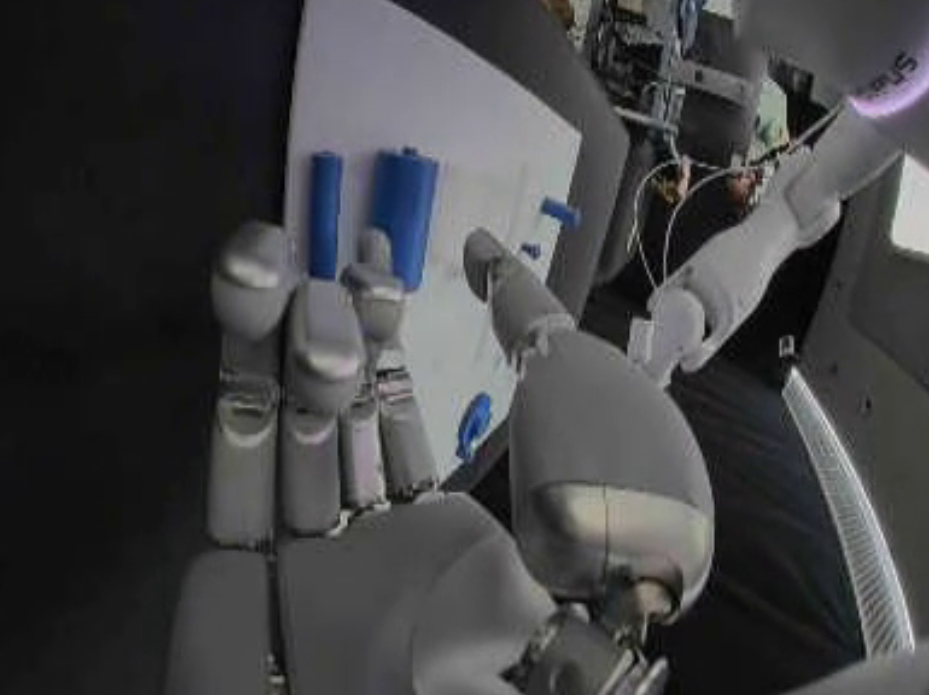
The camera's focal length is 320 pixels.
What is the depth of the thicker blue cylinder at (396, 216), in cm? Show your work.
True span ≈ 3.4 cm
Opposite edges: (370, 213), (430, 222)
Span in the image = √((430 - 370)² + (222 - 213)²) = 61 px
Distance = focal length · true span / span in the image = 320 · 3.4 / 61 = 17.8 cm
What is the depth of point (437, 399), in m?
0.321
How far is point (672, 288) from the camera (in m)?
0.407
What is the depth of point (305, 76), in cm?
12.2
